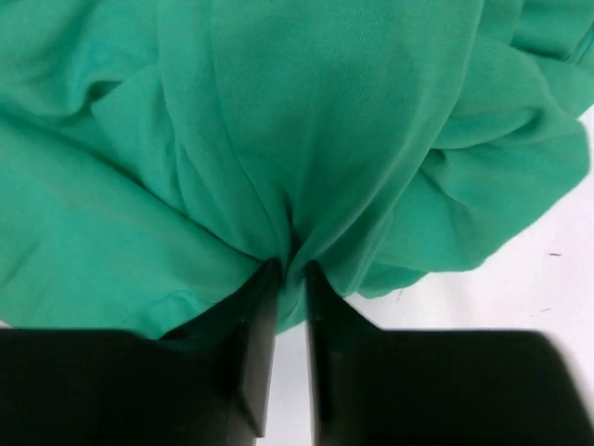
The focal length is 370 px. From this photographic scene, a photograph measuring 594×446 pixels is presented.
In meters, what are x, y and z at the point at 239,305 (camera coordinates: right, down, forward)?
(-0.017, 0.022, 0.095)

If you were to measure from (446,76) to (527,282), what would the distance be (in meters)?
0.181

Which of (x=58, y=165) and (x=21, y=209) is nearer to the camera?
(x=58, y=165)

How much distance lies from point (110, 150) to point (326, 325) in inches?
4.33

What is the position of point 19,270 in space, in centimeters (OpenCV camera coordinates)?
(-13.8, 2.4, 17.4)

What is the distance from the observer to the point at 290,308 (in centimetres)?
15.6

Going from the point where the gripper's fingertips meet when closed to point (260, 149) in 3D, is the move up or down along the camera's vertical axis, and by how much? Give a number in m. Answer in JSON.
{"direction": "up", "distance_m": 0.043}

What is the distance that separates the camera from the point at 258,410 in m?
0.093

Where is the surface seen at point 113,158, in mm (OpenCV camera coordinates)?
(-74, -24, 139)

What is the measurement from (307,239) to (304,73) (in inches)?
2.27

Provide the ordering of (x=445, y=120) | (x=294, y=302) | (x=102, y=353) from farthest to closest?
(x=294, y=302) → (x=445, y=120) → (x=102, y=353)

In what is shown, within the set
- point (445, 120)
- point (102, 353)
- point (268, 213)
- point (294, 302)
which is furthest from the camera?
point (294, 302)

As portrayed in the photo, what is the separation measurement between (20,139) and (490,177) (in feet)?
0.560

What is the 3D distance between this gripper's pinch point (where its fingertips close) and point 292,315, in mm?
26

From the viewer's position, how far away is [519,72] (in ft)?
0.363

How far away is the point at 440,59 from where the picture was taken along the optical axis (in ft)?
0.331

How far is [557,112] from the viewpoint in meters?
0.116

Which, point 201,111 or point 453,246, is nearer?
point 201,111

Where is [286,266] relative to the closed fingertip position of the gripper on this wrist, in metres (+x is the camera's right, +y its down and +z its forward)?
(-0.002, -0.001, -0.005)

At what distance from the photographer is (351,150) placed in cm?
11.7

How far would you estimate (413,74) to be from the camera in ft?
0.334

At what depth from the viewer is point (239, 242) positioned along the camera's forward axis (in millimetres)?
142

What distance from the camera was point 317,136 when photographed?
117mm

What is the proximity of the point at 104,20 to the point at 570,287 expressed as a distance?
288 mm

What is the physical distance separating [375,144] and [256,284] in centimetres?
5.7

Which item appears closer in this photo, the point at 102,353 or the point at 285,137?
the point at 102,353

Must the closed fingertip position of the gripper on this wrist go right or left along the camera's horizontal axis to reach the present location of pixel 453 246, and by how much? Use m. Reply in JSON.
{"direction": "right", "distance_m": 0.067}
